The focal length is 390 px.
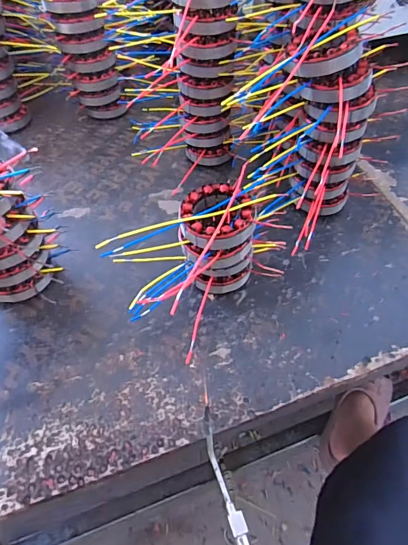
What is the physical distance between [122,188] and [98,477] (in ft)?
1.313

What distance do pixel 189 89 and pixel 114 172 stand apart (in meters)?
0.195

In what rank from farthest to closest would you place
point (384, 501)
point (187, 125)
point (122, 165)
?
point (122, 165) > point (187, 125) > point (384, 501)

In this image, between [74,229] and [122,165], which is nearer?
[74,229]

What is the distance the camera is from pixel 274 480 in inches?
35.67

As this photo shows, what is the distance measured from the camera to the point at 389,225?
577mm

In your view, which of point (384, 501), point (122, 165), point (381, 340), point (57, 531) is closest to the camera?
point (384, 501)

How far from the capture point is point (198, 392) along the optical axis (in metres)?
0.450

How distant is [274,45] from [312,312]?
358 millimetres

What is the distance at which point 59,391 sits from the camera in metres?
0.452

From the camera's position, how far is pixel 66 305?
1.673ft

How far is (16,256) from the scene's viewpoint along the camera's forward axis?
0.442 meters

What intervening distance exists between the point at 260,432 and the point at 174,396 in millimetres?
573

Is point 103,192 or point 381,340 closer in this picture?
point 381,340

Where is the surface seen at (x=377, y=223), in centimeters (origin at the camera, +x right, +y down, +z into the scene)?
(26.5, -7.8, 58.0)

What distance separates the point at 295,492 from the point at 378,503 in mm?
501

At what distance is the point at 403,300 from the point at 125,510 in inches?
23.40

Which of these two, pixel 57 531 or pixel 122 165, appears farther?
pixel 57 531

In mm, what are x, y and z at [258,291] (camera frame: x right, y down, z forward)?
(72, 21, 519)

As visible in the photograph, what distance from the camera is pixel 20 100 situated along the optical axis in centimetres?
68.6

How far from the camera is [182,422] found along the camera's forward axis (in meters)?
0.432

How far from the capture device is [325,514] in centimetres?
57.1

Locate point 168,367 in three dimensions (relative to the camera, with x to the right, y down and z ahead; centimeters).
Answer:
(-4.0, 10.4, 46.6)
